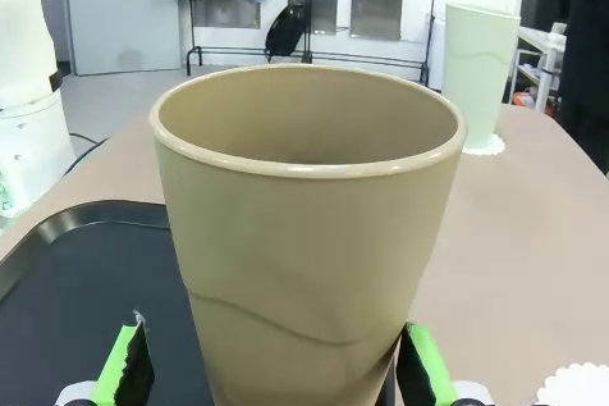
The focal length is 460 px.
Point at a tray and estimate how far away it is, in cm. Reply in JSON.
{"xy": [36, 329], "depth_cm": 25.5}
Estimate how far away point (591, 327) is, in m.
0.256
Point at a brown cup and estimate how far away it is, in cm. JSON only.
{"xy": [308, 176], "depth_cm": 8.8}
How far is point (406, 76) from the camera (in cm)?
373.6
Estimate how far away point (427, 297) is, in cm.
29.0
